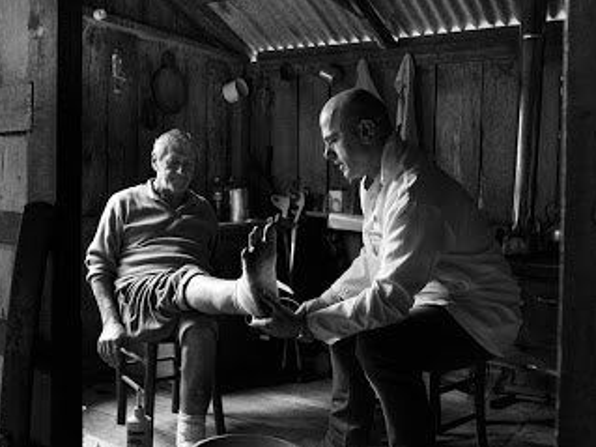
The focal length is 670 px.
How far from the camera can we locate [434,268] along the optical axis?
301cm

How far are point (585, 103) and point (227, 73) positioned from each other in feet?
19.1

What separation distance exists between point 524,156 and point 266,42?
2585 mm

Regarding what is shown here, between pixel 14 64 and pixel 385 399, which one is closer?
pixel 14 64

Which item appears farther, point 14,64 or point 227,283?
point 227,283

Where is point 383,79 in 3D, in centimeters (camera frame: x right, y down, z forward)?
(76, -131, 616)

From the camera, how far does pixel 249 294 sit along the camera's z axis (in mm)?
2707

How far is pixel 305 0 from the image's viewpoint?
5.75 metres

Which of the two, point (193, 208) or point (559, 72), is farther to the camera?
point (559, 72)

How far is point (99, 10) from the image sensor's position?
496 centimetres

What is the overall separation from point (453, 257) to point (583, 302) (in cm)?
217

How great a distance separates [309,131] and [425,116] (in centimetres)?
111

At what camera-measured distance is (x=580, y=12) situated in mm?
897

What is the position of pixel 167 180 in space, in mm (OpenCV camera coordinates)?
(-735, -242, 3698)

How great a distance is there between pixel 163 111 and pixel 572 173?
517cm

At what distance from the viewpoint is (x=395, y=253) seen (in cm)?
273

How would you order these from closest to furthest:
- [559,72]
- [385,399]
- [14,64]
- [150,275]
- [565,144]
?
[565,144], [14,64], [385,399], [150,275], [559,72]

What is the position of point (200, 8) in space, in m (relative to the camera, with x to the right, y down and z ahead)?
(-0.89, -1.98, 6.00)

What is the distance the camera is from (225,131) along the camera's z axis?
6468mm

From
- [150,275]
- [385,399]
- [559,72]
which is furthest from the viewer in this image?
[559,72]

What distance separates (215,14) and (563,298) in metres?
5.70

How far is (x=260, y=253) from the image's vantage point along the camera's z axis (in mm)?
2592

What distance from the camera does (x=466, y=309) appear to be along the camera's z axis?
9.96 feet
